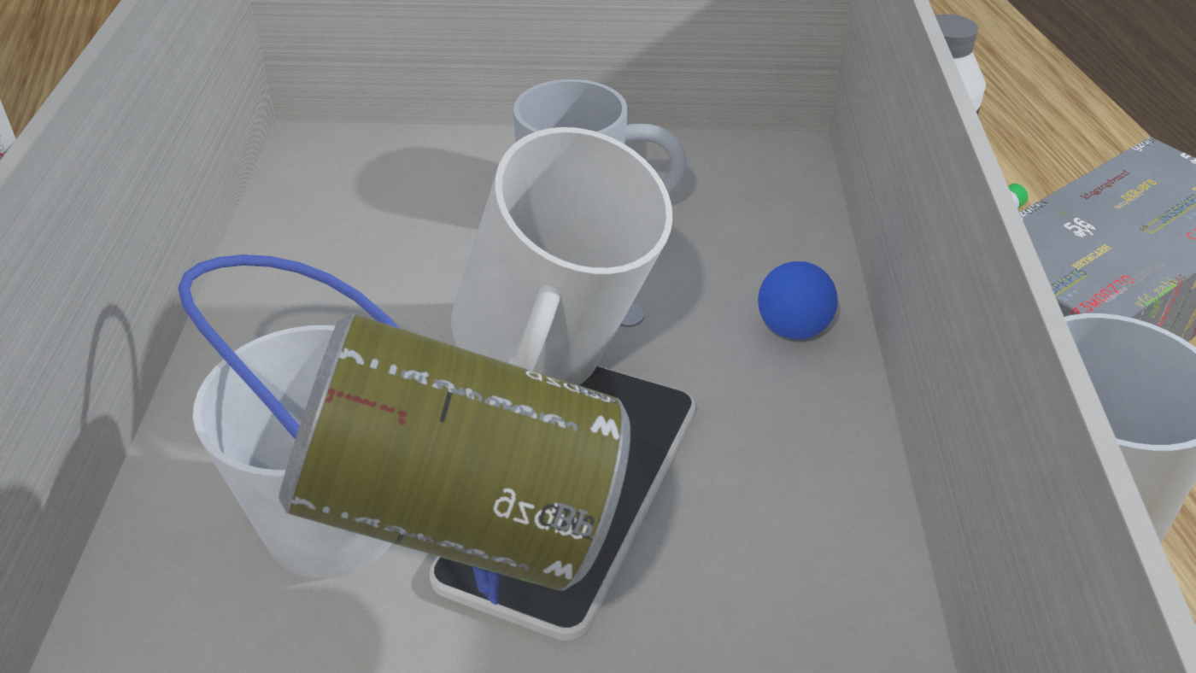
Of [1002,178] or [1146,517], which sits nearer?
[1146,517]

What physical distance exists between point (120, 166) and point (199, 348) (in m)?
0.11

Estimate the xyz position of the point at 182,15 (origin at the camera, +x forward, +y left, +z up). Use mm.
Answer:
(618, 227, 175)

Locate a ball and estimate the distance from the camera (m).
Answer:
(797, 300), 0.596 m

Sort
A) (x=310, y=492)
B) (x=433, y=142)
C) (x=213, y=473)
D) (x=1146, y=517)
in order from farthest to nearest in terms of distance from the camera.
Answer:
(x=433, y=142) → (x=213, y=473) → (x=310, y=492) → (x=1146, y=517)

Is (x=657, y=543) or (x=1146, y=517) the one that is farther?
(x=657, y=543)

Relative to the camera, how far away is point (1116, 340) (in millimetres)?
524

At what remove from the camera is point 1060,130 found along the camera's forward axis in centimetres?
79.3

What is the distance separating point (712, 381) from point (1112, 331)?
0.20 meters

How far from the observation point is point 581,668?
1.548 feet

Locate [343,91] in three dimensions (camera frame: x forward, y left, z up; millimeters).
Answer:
(774, 174, 168)

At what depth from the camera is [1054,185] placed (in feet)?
2.44

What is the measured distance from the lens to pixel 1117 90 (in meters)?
2.63

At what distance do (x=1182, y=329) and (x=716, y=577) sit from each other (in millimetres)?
302

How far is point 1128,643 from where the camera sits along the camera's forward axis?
12.44 inches

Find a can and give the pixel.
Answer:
(457, 455)

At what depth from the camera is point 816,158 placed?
76.0 cm

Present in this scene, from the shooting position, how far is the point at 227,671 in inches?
18.50

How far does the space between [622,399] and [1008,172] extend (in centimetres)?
34.5
